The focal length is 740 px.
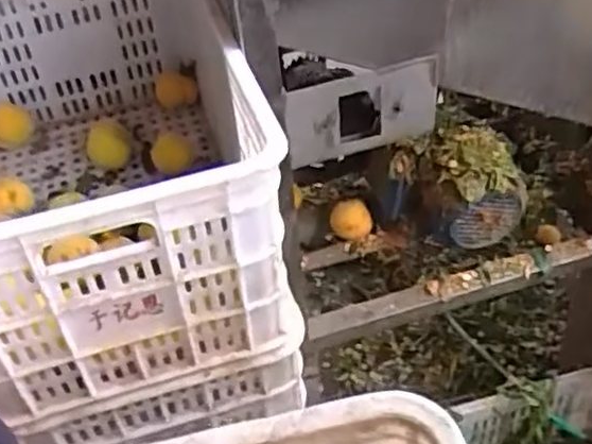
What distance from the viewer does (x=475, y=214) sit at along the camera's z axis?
3.868 feet

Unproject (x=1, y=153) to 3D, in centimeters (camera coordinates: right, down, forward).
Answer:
(-43.2, -10.0, 106.2)

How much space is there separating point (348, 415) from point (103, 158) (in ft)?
2.297

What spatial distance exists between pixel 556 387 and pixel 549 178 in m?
0.365

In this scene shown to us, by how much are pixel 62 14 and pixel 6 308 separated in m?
0.508

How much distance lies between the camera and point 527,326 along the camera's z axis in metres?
1.689

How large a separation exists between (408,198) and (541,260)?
0.797 feet

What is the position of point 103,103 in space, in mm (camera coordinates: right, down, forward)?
(-298, -183, 1120)

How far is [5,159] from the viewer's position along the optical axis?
106.0cm

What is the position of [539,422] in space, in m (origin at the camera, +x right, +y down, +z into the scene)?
(0.416, 0.341, 1.293)

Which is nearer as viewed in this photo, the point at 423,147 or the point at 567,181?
the point at 423,147

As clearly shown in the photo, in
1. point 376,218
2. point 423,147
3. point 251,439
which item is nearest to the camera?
point 251,439

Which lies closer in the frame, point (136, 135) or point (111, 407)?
point (111, 407)

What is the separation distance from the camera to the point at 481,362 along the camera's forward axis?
5.349ft

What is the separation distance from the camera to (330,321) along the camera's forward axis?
119.4 cm

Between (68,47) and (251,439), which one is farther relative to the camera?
(68,47)

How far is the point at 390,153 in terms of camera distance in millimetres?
1196

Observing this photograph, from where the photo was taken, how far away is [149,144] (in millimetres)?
1098

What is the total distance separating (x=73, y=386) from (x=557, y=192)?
90.4 centimetres

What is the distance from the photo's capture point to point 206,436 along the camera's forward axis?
45.9 centimetres

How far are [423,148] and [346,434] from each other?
76.9 centimetres

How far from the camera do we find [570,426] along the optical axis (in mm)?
1390

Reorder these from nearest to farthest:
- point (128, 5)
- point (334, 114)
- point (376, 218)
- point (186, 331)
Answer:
point (186, 331) < point (334, 114) < point (128, 5) < point (376, 218)
